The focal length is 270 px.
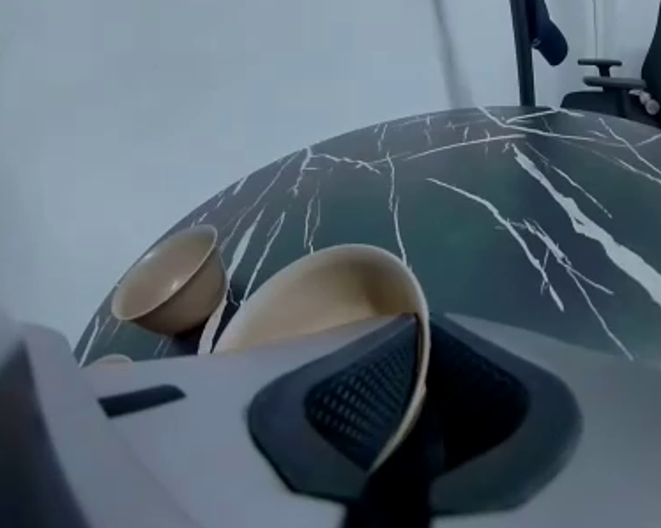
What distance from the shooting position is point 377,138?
435mm

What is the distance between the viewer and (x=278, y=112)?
610 mm

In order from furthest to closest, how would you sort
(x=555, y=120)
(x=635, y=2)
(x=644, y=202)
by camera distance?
(x=635, y=2), (x=555, y=120), (x=644, y=202)

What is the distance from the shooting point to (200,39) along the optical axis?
1.513ft

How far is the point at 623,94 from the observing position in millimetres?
419

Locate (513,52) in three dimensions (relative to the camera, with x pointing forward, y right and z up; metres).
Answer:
(0.791, 0.838, 1.011)

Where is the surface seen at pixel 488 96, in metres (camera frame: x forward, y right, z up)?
(0.863, 0.674, 0.733)

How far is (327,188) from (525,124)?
1.019ft

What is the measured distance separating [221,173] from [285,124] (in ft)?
0.649

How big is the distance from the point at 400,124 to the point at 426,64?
0.492m

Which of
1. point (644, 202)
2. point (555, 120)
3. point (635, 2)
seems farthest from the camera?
point (635, 2)

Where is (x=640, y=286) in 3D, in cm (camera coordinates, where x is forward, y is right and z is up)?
(9.2, 17.6, -3.0)

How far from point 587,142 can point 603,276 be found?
8.59 inches

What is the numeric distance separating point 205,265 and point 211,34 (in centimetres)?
57.2

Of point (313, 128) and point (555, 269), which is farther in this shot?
point (313, 128)

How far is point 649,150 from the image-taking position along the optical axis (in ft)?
0.433

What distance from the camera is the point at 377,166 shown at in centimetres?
34.8

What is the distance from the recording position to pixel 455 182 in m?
0.248

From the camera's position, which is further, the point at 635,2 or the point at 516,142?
the point at 635,2

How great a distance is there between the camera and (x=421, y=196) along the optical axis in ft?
0.839

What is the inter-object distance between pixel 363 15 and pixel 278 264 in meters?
0.747

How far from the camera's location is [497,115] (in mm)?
333

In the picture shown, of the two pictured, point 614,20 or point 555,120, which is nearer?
point 555,120
